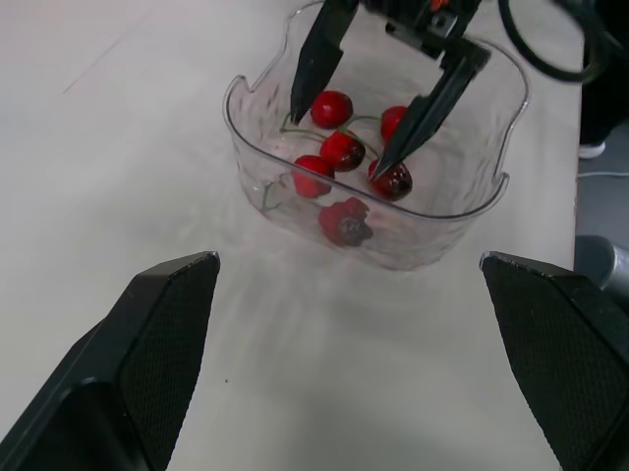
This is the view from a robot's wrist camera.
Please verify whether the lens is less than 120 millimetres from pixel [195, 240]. No.
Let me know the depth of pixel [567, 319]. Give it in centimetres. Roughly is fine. 7 centimetres, roughly.
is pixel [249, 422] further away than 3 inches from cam Yes.
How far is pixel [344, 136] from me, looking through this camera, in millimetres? 277 millimetres from the camera.
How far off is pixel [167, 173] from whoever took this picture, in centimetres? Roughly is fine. About 26 centimetres.
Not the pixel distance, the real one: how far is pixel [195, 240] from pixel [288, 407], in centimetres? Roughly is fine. My estimate is 11 centimetres.
